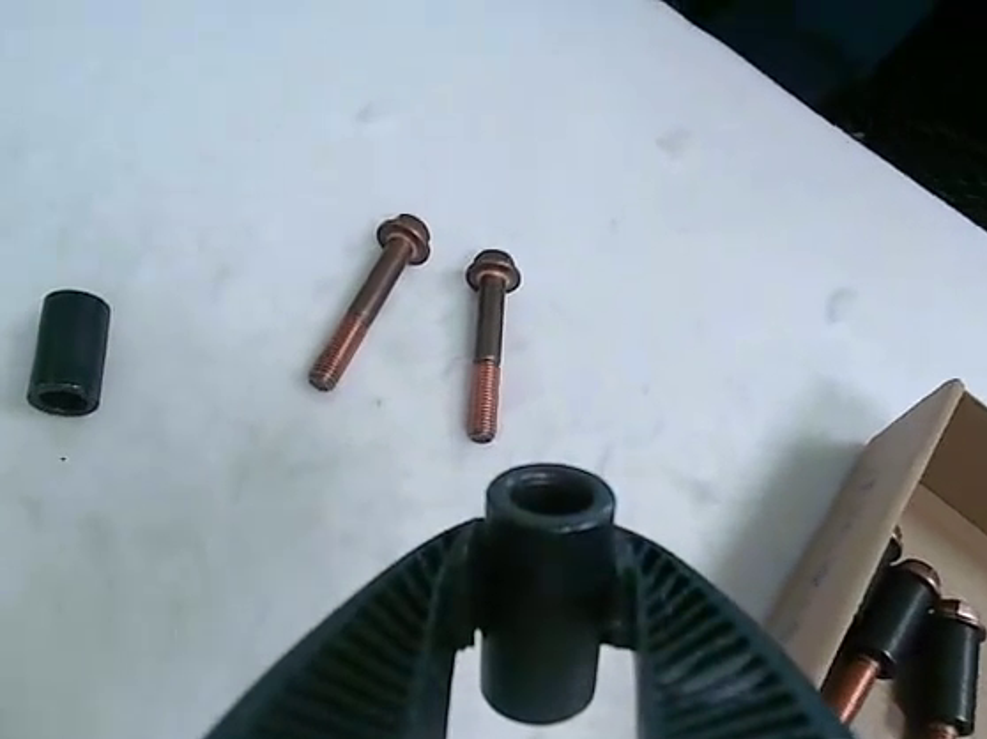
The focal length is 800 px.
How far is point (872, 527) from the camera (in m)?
0.266
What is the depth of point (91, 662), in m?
0.207
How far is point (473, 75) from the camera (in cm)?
37.8
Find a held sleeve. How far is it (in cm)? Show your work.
Location: (550, 626)
Endpoints: (551, 464), (551, 723)
Span in the image = 723 - 464 = 259 px
Physical span ≈ 4.2 cm
Depth = focal length × physical span / span in the image = 800 × 4.2 / 259 = 13.0 cm
